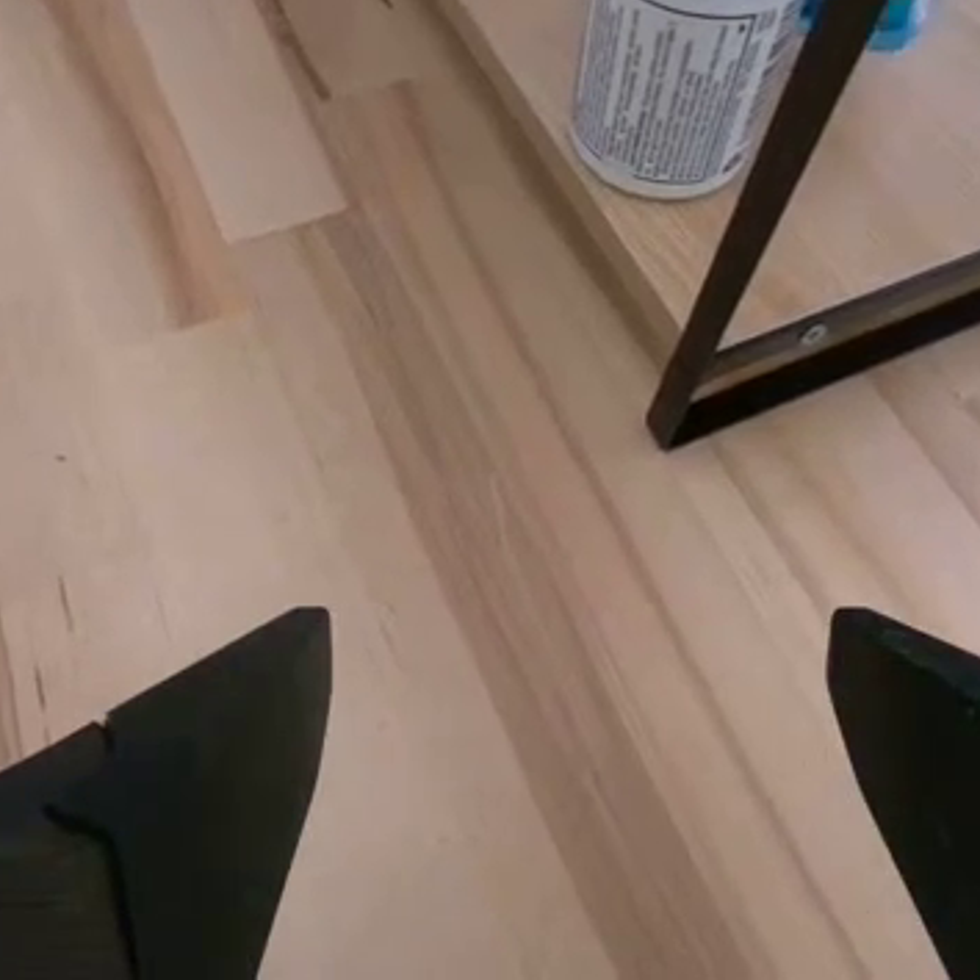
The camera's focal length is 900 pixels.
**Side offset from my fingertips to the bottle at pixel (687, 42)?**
For the bottle at pixel (687, 42): 3.0 cm to the right.

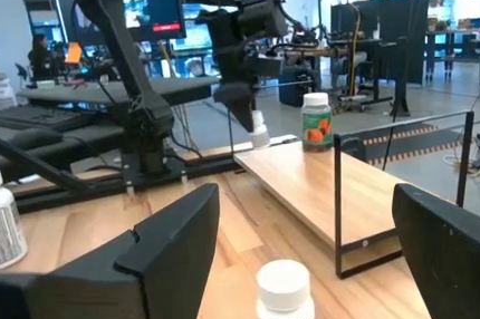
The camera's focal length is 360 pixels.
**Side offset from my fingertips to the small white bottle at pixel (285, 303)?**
For the small white bottle at pixel (285, 303): 0.4 cm to the left.

